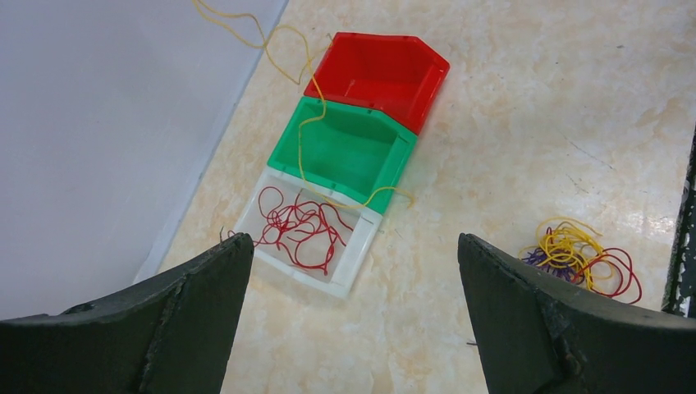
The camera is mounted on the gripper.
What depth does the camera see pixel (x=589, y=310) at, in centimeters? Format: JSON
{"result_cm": 7.0}
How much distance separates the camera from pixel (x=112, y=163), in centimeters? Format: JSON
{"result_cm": 57.9}
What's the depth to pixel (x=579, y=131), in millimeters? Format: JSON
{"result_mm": 433}
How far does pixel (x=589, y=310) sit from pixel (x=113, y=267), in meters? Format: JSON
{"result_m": 0.728}
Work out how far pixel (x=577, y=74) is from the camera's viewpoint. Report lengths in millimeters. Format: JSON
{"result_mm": 458}
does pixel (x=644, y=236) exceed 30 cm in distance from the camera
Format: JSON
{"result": true}
